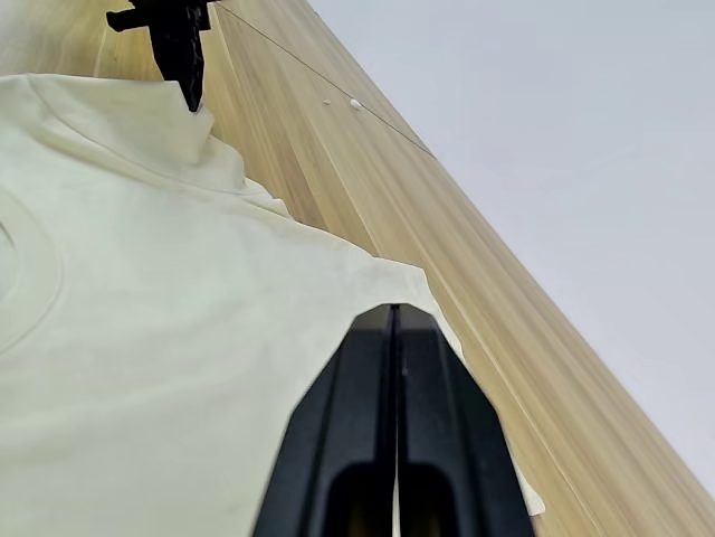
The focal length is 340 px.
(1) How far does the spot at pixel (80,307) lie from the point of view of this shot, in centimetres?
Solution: 19.1
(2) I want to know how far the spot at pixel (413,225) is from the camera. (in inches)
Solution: 19.6
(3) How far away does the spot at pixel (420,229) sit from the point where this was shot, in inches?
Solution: 19.8
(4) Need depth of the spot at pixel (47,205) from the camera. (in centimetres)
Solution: 21.1
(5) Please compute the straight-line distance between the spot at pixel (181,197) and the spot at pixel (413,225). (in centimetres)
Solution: 31.3
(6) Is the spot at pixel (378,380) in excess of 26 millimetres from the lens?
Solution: Yes.
